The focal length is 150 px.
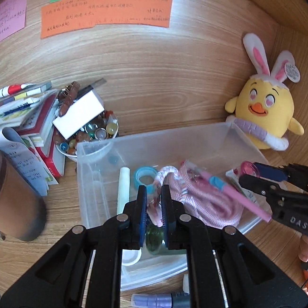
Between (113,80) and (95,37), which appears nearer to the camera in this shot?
(95,37)

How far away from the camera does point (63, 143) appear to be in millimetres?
184

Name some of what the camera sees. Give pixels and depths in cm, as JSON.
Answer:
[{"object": "teal tape roll", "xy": [143, 173], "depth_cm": 21.1}]

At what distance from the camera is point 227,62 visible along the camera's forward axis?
0.249m

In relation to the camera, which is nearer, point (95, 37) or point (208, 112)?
point (95, 37)

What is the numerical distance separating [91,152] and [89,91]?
0.081 meters

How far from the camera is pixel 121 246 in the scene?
6.2 cm

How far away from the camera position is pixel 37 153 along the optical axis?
0.148 meters

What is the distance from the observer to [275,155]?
0.299 meters

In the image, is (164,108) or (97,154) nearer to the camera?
(97,154)

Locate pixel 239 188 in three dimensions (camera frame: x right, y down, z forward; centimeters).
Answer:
(14.0, 5.7, 20.5)

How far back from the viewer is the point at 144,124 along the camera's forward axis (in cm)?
31.1

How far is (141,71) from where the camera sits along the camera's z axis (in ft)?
0.743

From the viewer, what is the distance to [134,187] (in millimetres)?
207

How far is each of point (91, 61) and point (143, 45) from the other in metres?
0.091

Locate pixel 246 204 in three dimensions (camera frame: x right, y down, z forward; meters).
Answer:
(0.102, 0.056, 0.131)

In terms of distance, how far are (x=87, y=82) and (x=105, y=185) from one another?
17.4 centimetres

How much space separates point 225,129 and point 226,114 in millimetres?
170
